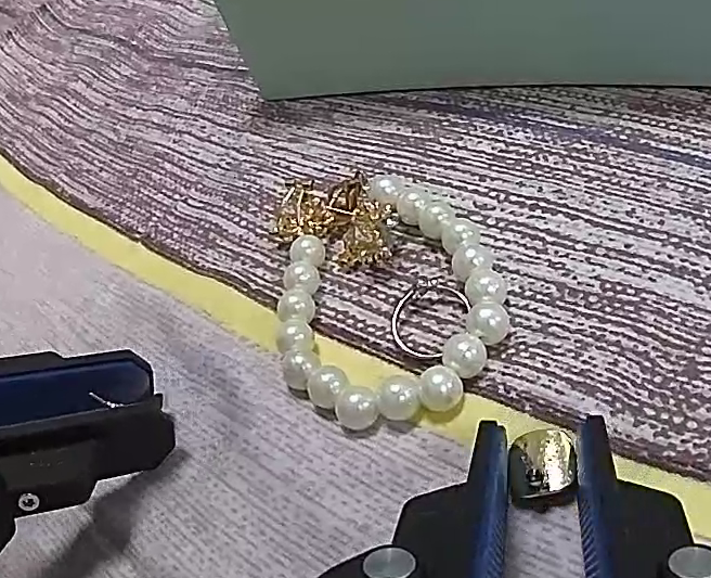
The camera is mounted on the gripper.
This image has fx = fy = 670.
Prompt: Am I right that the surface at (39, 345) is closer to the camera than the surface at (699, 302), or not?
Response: No

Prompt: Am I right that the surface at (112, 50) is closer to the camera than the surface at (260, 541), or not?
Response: No

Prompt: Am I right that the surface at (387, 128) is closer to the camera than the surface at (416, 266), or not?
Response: No

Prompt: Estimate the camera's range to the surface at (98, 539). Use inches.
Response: 5.8

